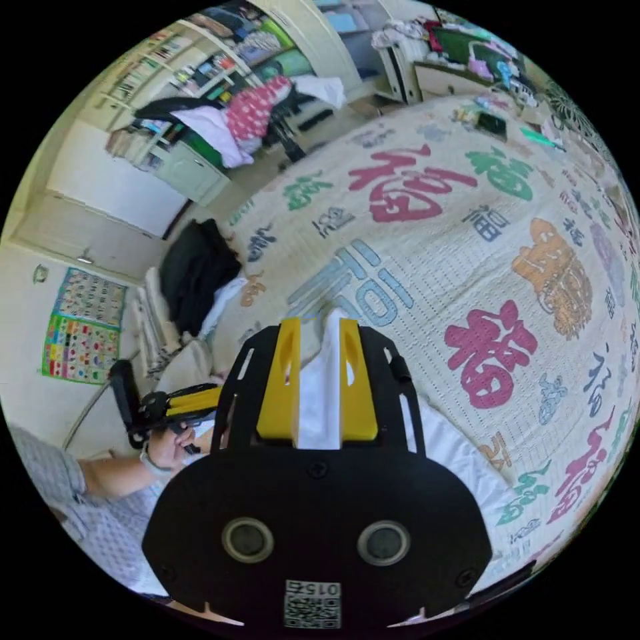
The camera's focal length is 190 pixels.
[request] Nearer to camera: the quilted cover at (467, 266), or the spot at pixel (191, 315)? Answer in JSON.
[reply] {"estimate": "quilted cover at (467, 266)"}
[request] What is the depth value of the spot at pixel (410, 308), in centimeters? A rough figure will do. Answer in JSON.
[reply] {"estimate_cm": 21}
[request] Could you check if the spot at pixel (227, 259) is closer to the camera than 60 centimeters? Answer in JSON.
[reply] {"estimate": true}
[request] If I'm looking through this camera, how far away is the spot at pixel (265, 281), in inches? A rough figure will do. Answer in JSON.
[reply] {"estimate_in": 12}
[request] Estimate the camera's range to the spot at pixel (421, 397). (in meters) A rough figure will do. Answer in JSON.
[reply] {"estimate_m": 0.18}
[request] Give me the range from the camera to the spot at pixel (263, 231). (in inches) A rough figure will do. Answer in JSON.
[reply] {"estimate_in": 13}
